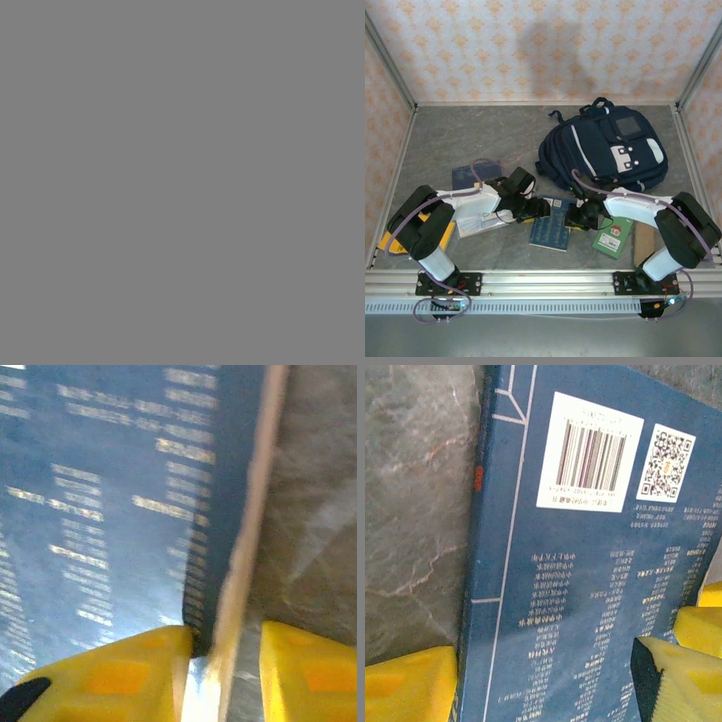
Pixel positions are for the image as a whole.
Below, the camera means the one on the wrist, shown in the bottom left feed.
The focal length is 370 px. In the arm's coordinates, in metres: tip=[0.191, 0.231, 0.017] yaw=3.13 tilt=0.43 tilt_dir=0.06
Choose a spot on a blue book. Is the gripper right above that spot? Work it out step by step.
Blue book: at (88, 465)
Where the gripper would land: (229, 629)
Gap right in the image: about -0.037 m
Gap up in the image: about 0.041 m
Image right, in the arm's axes = (cos(yaw), sin(yaw)) = (cos(3.13), sin(3.13)) = (-1.000, 0.012)
Image up, in the arm's axes = (-sin(yaw), cos(yaw)) = (-0.012, -1.000)
Move = gap right * image right + gap up * image up = -0.037 * (-1.000, 0.012) + 0.041 * (-0.012, -1.000) = (0.037, -0.041) m
Target = tip + move = (0.191, 0.231) + (0.037, -0.041) = (0.228, 0.190) m
Length of the move = sqrt(0.037^2 + (-0.041)^2) = 0.055 m
Lined up (within 0.02 m)? 0.055 >= 0.02, so no
